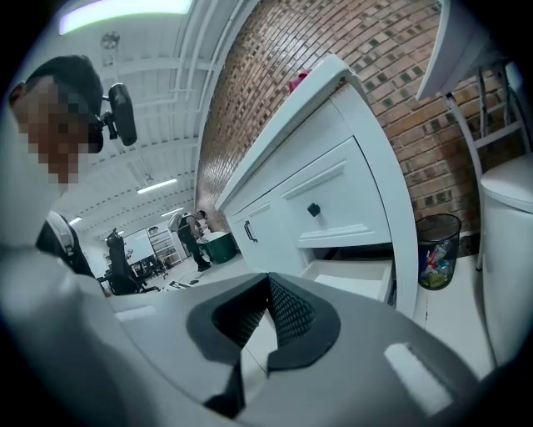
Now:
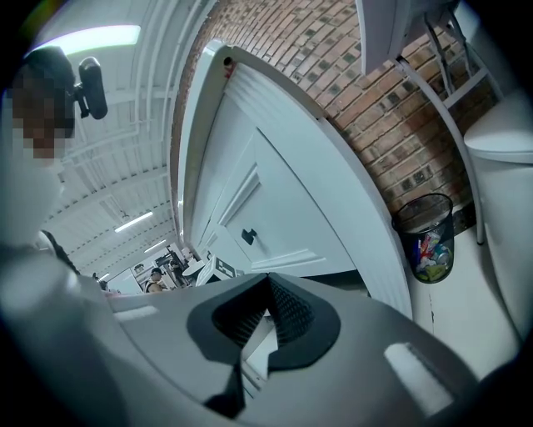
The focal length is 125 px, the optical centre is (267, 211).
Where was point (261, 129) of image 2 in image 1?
[356, 138]
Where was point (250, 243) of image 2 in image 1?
[314, 214]
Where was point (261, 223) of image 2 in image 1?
[330, 202]
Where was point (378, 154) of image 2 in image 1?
[412, 169]
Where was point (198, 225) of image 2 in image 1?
[246, 196]
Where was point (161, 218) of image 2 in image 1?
[183, 187]
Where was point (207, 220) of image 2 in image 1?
[264, 192]
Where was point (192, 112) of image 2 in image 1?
[301, 103]
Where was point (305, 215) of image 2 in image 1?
[369, 200]
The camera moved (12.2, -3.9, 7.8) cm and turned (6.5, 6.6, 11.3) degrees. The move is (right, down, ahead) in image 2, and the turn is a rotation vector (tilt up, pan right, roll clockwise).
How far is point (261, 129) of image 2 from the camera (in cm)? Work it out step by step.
Match in image 1: (356, 138)
Lens distortion: too large to triangulate
Depth ≈ 13.8 cm
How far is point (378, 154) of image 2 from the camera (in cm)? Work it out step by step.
Match in image 1: (412, 169)
Lens distortion: too large to triangulate
Depth ≈ 38.2 cm
